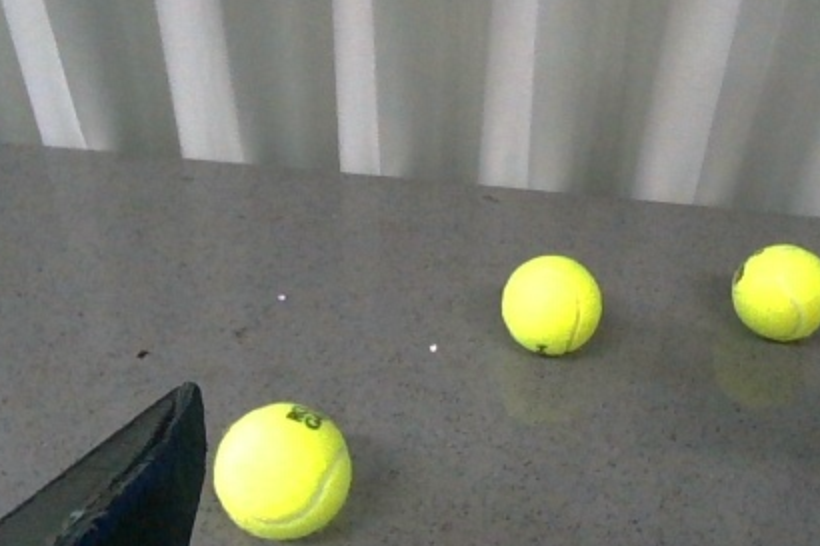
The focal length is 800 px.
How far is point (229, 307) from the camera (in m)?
0.579
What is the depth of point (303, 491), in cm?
38.7
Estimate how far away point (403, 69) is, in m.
0.712
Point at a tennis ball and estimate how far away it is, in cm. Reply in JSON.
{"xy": [281, 471], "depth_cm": 38.3}
